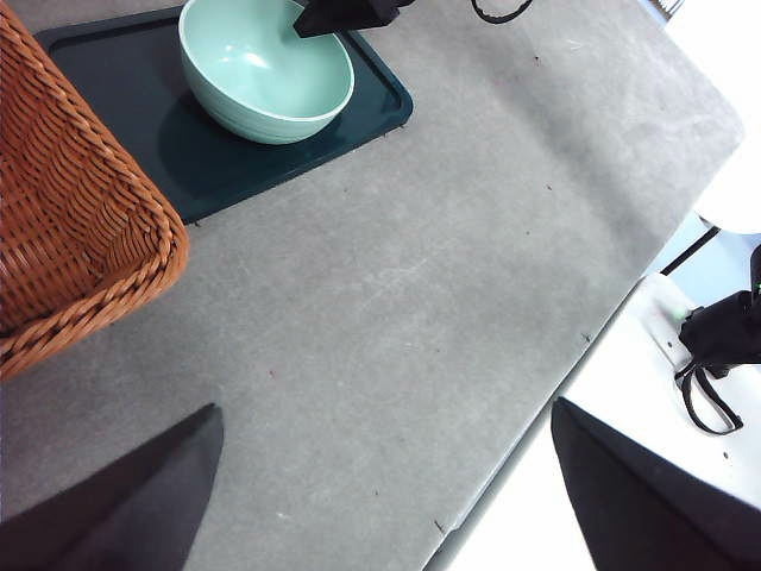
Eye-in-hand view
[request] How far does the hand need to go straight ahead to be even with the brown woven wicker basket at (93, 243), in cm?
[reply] around 18.9 cm
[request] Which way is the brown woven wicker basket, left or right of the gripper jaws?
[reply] left
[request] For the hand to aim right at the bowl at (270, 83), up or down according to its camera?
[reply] up
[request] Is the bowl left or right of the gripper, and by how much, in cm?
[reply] left: 9.5 cm
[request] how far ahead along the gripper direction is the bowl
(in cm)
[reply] around 35.4 cm
